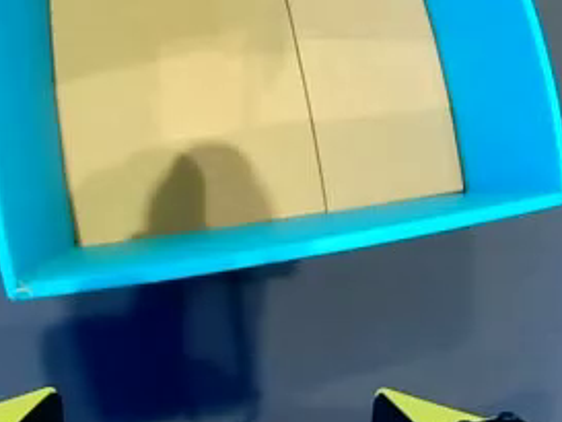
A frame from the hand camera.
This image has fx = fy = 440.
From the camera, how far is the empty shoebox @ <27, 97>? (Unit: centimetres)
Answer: Around 25.7 centimetres.
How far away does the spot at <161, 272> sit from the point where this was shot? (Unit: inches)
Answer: The spot at <161, 272> sits about 8.4 inches away.
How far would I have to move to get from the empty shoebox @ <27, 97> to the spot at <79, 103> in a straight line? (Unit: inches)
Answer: Looks like 2.8 inches.
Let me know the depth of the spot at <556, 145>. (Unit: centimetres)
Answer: Looks like 26.8 centimetres.
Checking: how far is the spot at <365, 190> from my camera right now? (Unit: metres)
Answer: I'd say 0.379 metres.
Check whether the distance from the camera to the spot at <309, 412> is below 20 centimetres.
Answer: Nope.
